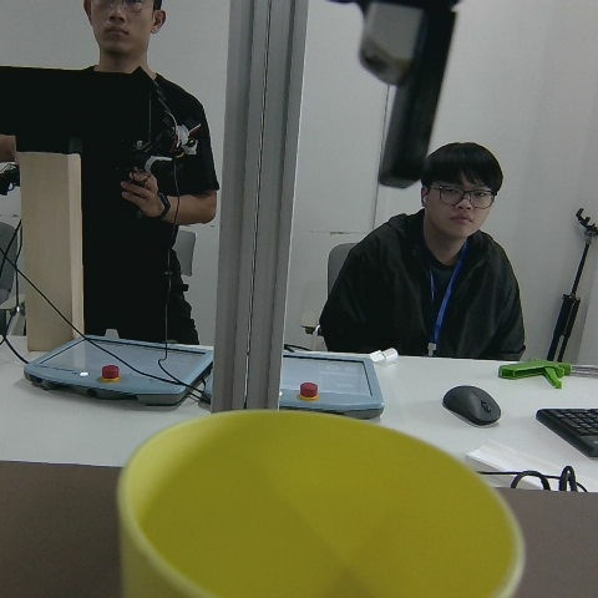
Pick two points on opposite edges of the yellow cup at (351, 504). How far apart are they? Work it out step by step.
True span ≈ 7.1 cm
Edge pixels: (118, 504), (505, 504)
Span in the image = 505 − 118 = 387 px
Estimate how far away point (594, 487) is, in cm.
76.3
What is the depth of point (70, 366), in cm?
102.6
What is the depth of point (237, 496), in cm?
13.7
